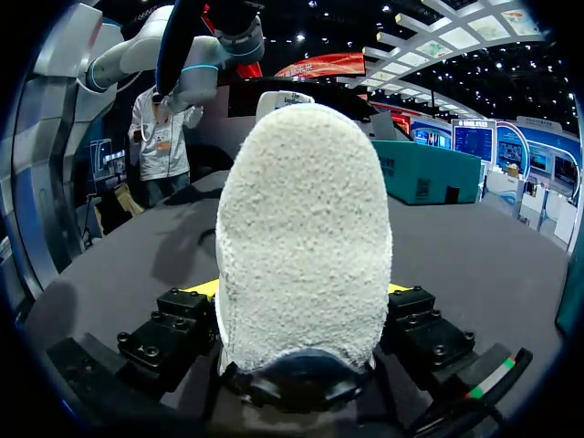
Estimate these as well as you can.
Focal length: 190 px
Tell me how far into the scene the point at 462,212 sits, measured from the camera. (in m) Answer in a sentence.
From the lens, the point at 462,212 is about 0.334 m away.
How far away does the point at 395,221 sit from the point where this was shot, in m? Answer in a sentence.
The z-distance from the camera to the point at 395,221 is 0.306 m.
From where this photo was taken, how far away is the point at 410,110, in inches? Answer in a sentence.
Seen from the camera, the point at 410,110 lies at a depth of 193.4 in.
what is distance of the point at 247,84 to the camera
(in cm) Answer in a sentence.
The distance between the lens and the point at 247,84 is 220.4 cm.
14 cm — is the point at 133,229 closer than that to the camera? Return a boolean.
false
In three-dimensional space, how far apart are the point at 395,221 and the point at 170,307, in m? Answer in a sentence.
The point at 170,307 lies at a distance from the point at 395,221 of about 0.334 m.
